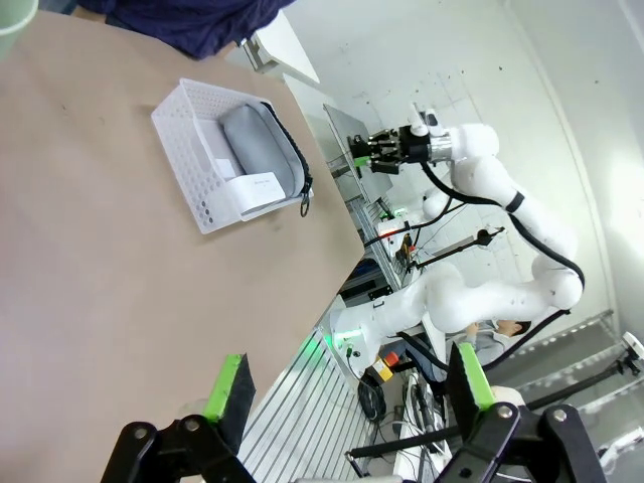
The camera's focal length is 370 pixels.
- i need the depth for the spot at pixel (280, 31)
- Approx. 52.5 inches.
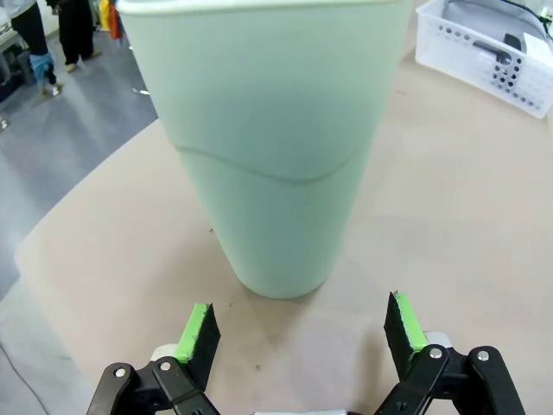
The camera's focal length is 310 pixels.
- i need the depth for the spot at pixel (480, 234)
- Approx. 7.8 inches.
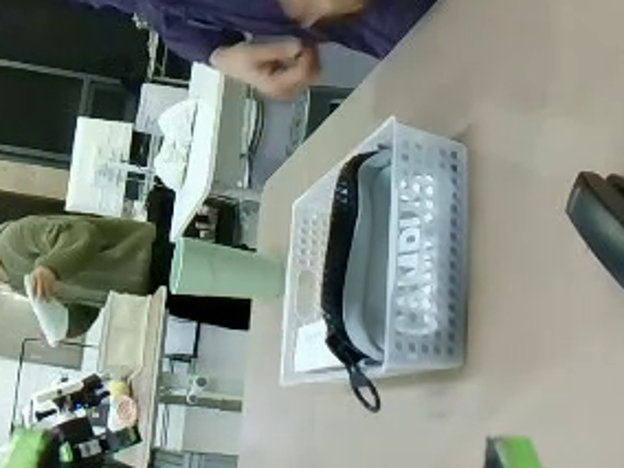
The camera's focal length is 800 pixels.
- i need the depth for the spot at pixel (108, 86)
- Approx. 223.4 inches.
